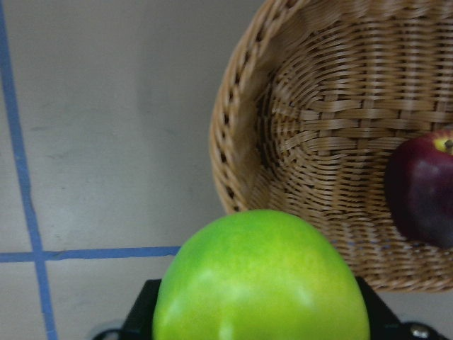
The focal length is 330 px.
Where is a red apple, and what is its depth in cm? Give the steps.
Location: (419, 171)
Opposite edges: (418, 137), (418, 240)
Size in the image = 240 - 137 = 103 px
Actual size ≈ 8.2 cm
Distance = focal length * actual size / size in the image = 330 * 8.2 / 103 = 26.3 cm
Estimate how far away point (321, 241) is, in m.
0.132
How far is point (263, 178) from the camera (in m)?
0.286
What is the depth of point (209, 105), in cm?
27.8
